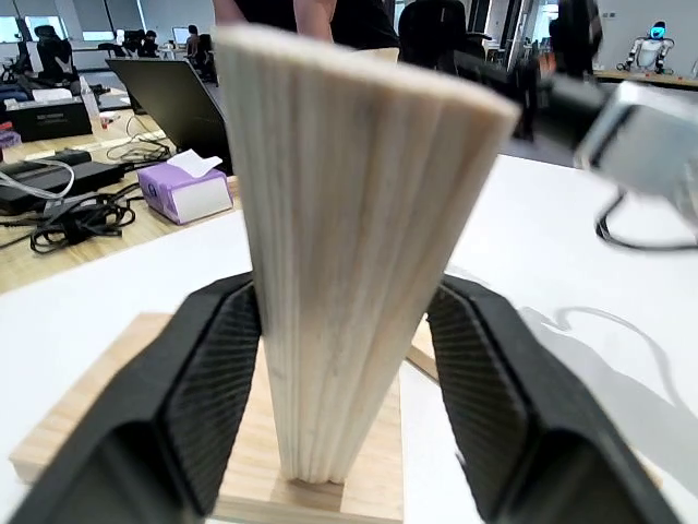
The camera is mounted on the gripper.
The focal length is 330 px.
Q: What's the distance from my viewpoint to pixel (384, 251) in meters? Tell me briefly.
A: 0.064 m.
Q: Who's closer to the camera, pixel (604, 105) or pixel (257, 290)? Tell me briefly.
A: That's pixel (257, 290).
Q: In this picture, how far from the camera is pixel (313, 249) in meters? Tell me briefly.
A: Close to 0.065 m.
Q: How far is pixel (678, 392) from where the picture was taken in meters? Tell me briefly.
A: Maybe 0.284 m.
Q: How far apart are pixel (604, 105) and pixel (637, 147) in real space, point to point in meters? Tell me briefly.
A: Close to 0.041 m.
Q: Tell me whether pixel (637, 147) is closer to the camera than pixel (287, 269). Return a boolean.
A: false
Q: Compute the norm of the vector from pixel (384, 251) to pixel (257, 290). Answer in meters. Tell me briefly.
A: Around 0.034 m.
